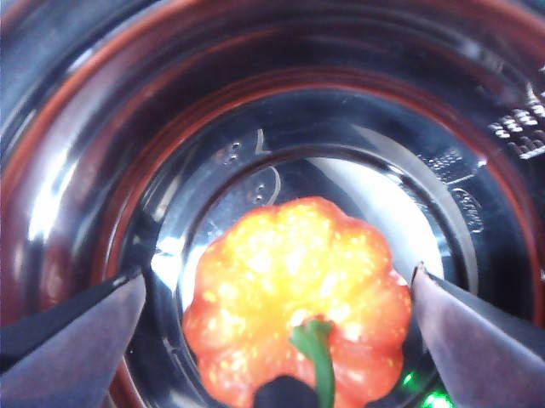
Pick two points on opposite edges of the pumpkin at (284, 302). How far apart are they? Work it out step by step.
Physical size: about 6.9 cm
Endpoints: (192, 302), (410, 302)
Size in the image = 410 - 192 = 218 px
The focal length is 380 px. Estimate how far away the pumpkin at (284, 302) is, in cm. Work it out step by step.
Distance from the camera = focal length * physical size / size in the image = 380 * 6.9 / 218 = 12.0 cm
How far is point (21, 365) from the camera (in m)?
0.06
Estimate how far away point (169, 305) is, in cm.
16.9
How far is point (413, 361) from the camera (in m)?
0.16
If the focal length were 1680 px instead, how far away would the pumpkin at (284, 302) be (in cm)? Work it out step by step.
Distance from the camera = focal length * physical size / size in the image = 1680 * 6.9 / 218 = 53.2 cm
